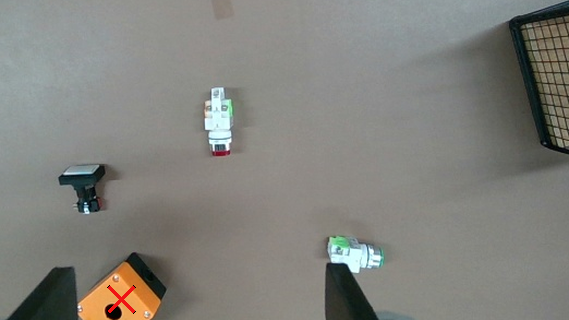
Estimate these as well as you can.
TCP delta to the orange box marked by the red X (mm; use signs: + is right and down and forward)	(-122, 191, 331)
